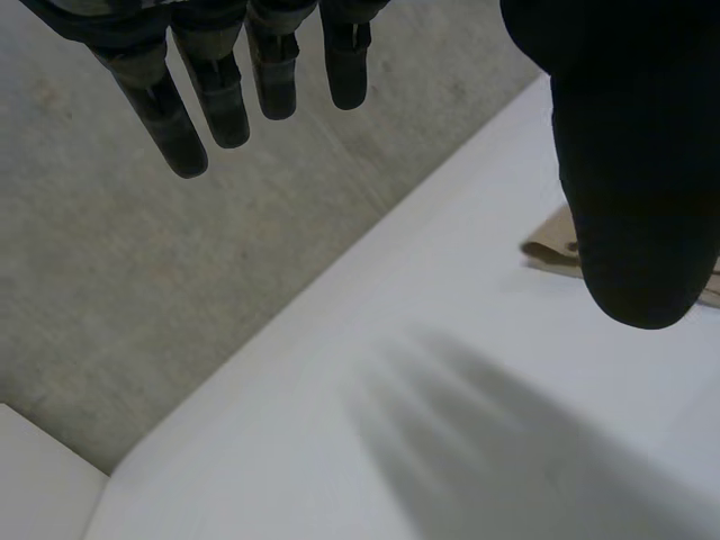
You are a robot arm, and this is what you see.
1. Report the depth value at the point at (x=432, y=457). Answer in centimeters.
28.3 centimetres
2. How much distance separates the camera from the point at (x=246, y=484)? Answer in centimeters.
39.3 centimetres
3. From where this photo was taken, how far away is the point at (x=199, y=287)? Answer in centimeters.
62.4 centimetres
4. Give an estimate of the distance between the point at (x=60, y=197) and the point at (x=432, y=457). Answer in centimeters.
55.0 centimetres
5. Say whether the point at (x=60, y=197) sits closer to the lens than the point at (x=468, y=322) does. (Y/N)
N
